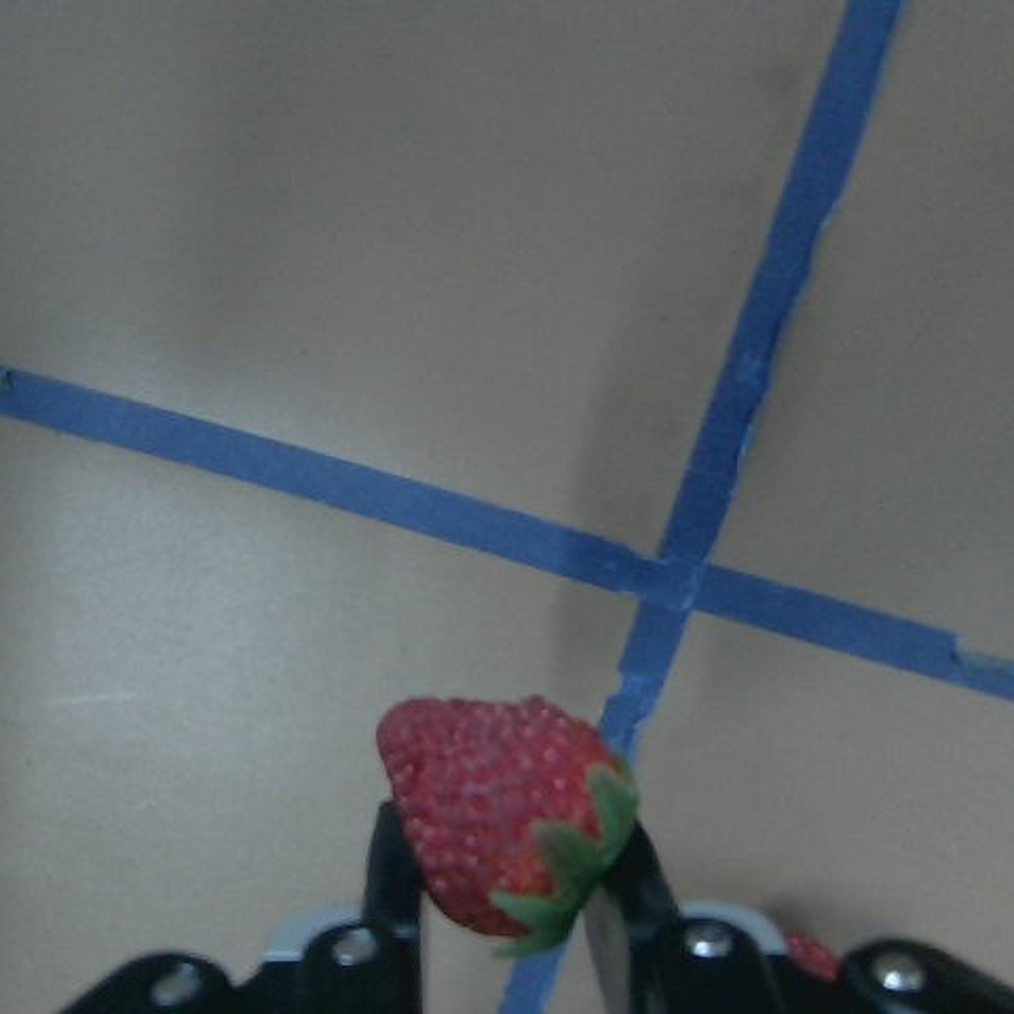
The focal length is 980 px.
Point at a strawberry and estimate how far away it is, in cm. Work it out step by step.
Position in the image: (518, 808)
Edges: (482, 702), (564, 937)
Size in the image = sqrt((564 - 482)^2 + (937 - 702)^2) = 249 px
Real size: about 3.1 cm
Depth = focal length * real size / size in the image = 980 * 3.1 / 249 = 12.2 cm
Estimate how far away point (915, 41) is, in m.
0.16
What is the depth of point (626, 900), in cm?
12.7
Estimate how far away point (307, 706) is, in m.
0.20
